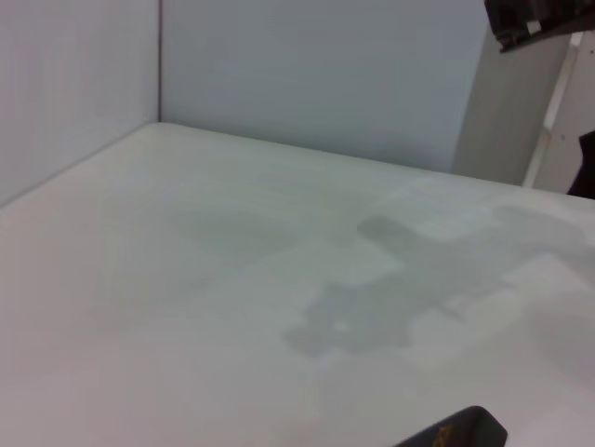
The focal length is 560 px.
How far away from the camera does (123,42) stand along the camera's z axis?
2.120 feet

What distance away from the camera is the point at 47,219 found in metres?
0.50

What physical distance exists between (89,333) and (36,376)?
0.05 metres

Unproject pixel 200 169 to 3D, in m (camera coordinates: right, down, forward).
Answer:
(-0.102, -0.063, 0.635)

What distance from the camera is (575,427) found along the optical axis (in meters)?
0.35

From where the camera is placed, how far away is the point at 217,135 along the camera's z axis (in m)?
0.74

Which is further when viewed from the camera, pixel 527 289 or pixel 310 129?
pixel 310 129

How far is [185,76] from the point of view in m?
0.75

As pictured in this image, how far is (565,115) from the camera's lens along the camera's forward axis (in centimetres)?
168.6

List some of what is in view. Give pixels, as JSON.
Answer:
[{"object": "lid", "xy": [460, 430]}]

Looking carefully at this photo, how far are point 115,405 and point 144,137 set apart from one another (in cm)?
44.7

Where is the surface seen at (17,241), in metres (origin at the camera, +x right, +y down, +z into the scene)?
(-0.219, 0.012, 0.457)

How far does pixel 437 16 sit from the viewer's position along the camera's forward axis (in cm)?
67.1

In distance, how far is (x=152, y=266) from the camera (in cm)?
45.3

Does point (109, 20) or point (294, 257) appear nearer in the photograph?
point (294, 257)

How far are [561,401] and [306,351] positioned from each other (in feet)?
0.55

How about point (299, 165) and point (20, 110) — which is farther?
point (299, 165)

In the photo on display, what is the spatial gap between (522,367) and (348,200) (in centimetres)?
26.2
